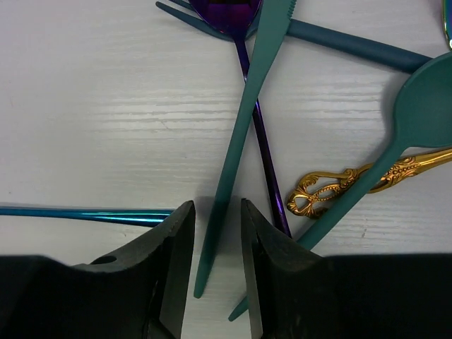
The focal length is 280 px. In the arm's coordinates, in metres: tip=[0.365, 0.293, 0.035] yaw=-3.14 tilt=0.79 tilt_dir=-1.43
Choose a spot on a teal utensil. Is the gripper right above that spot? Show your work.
Teal utensil: pixel (277, 10)
Going straight down, the gripper lands at: (219, 205)
Offset right in the picture ≈ 0.030 m
Offset up in the picture ≈ 0.097 m
Picture right, in the arm's axes = (cos(yaw), sin(yaw)) = (cos(-3.14), sin(-3.14)) = (-1.000, -0.002)
Picture up, in the arm's axes = (-sin(yaw), cos(yaw)) = (0.002, -1.000)
Move = offset right · picture right + offset up · picture up = 0.030 · (-1.000, -0.002) + 0.097 · (0.002, -1.000) = (-0.030, -0.097) m
New position = tip + move = (0.365, 0.293) + (-0.030, -0.097) = (0.335, 0.196) m
Distance to move = √((-0.030)² + (-0.097)²) = 0.102 m
Lined up (within 0.02 m)? 0.102 ≥ 0.02, so no
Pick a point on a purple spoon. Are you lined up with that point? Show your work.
Purple spoon: pixel (231, 17)
Going straight down, the gripper lands at: (219, 205)
Offset right in the picture ≈ 0.009 m
Offset up in the picture ≈ 0.095 m
Picture right, in the arm's axes = (cos(yaw), sin(yaw)) = (cos(-3.14), sin(-3.14)) = (-1.000, -0.002)
Picture up, in the arm's axes = (-sin(yaw), cos(yaw)) = (0.002, -1.000)
Move = offset right · picture right + offset up · picture up = 0.009 · (-1.000, -0.002) + 0.095 · (0.002, -1.000) = (-0.009, -0.095) m
New position = tip + move = (0.365, 0.293) + (-0.009, -0.095) = (0.356, 0.198) m
Distance to move = √((-0.009)² + (-0.095)²) = 0.095 m
Lined up (within 0.02 m)? 0.095 ≥ 0.02, so no
